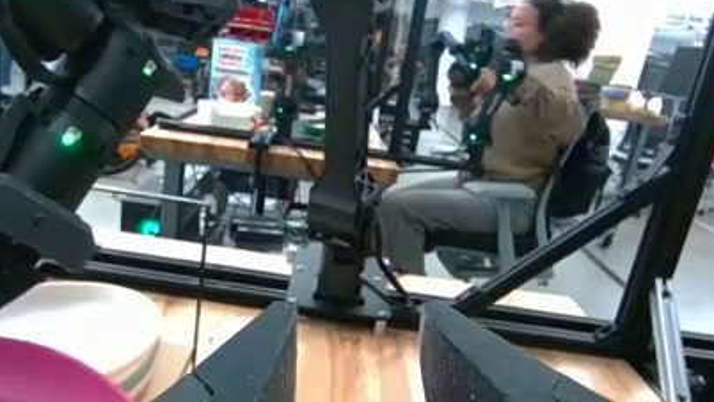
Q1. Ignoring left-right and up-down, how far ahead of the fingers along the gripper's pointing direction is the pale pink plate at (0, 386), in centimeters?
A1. Around 17.9 cm

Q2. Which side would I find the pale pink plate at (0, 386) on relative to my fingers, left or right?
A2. Left

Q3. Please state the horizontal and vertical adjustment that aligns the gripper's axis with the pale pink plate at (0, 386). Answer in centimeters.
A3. Left 19.1 cm, then down 14.1 cm

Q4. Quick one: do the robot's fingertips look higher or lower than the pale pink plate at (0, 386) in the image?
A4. Higher

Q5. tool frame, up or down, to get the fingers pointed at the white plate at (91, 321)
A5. Down

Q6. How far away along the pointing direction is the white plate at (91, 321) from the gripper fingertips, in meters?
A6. Around 0.320 m

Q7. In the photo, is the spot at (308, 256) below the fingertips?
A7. No

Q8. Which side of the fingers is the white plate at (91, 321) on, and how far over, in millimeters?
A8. Left 195 mm

